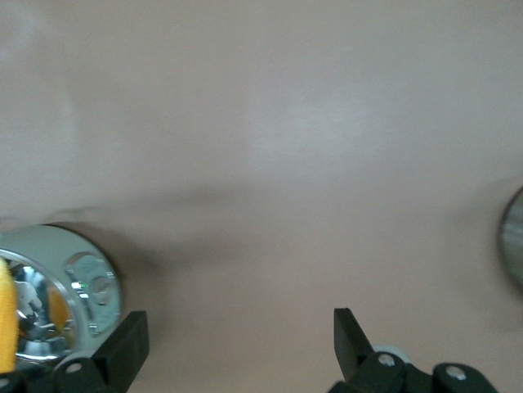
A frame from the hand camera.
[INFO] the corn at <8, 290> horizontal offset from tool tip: 31.9 centimeters left
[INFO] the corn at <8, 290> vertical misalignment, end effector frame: 8.8 centimeters down
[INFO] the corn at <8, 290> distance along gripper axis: 23.9 centimeters
